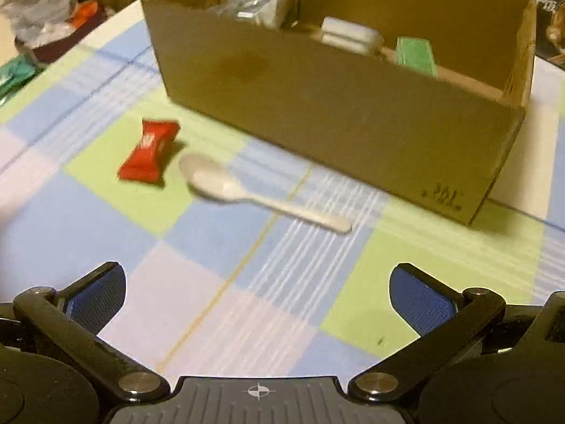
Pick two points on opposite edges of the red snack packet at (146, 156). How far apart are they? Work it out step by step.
Real size ≈ 6.0 cm
Edges: (138, 181), (159, 120)
Apparent size = sqrt((159 - 138)^2 + (181 - 120)^2) = 65 px
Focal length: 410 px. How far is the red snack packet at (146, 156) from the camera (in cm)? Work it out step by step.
Depth = focal length * real size / apparent size = 410 * 6.0 / 65 = 37.8 cm
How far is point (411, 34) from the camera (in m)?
0.432
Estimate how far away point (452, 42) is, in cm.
40.5
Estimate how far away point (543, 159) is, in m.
0.338
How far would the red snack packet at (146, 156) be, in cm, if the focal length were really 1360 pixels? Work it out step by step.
Depth = focal length * real size / apparent size = 1360 * 6.0 / 65 = 125.5 cm
